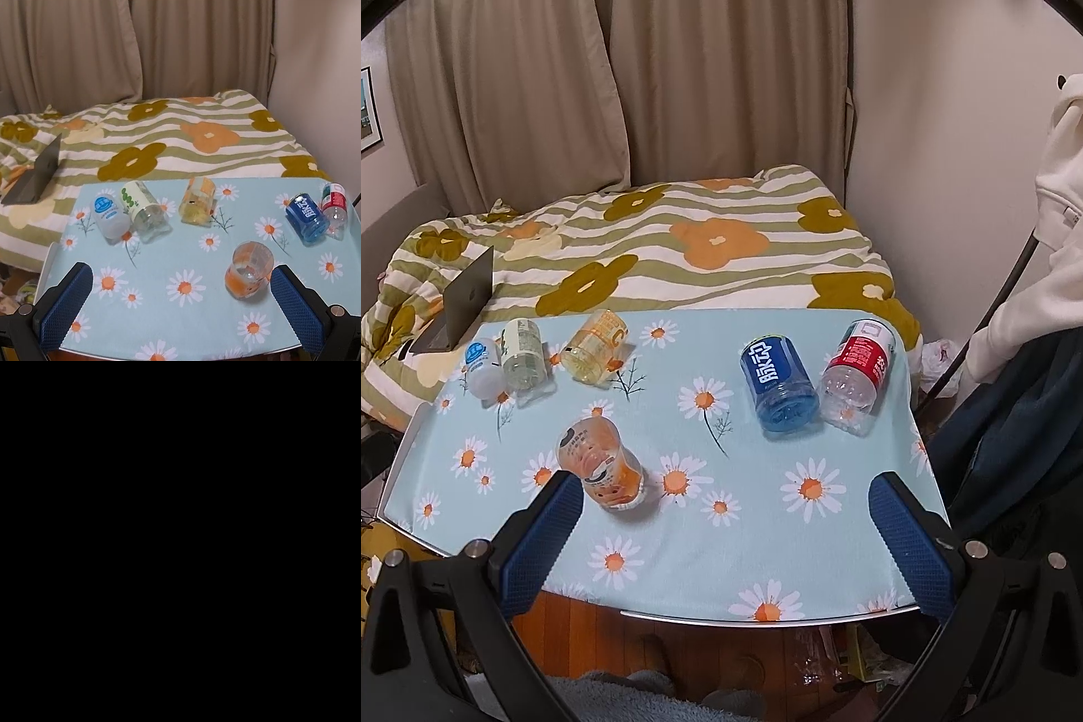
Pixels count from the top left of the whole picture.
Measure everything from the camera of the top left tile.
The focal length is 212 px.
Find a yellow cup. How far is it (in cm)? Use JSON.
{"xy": [198, 200], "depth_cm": 38.7}
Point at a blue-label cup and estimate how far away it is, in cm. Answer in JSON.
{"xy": [307, 215], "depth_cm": 35.9}
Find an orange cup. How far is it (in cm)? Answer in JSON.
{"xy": [249, 270], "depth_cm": 27.1}
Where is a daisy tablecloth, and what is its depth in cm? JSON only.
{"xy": [184, 323], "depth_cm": 28.9}
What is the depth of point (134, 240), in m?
0.400
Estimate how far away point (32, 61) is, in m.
1.009
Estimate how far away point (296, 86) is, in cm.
102.0
